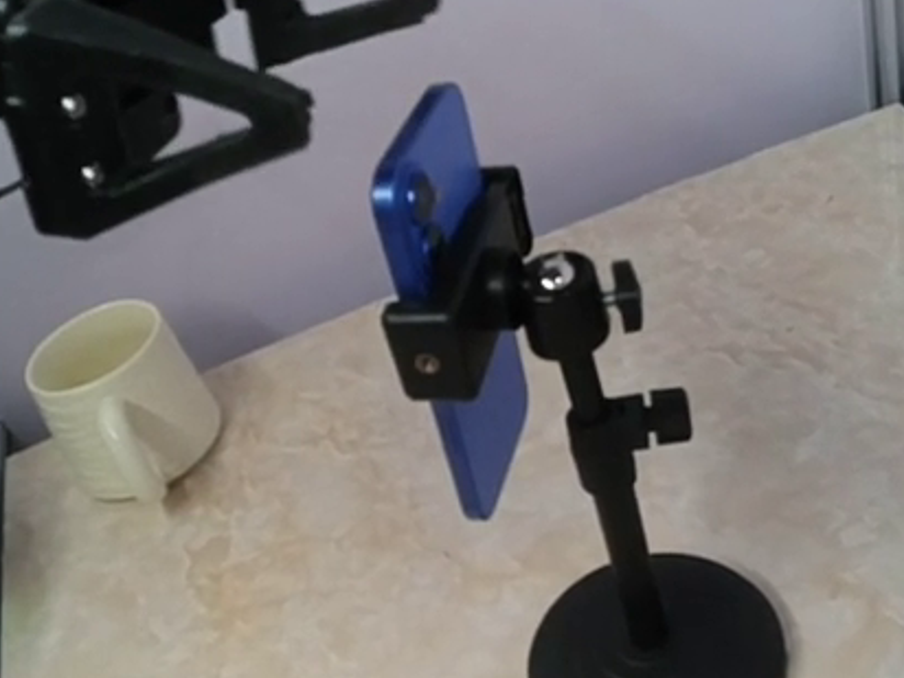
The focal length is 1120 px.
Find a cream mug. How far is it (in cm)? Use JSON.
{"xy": [126, 402], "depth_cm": 62.4}
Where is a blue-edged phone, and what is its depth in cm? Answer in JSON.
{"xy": [428, 183], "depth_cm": 31.9}
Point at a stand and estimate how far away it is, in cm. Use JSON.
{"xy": [657, 665], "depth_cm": 46.1}
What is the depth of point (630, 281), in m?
0.333
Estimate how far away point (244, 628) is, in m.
0.567
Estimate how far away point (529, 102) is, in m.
0.767
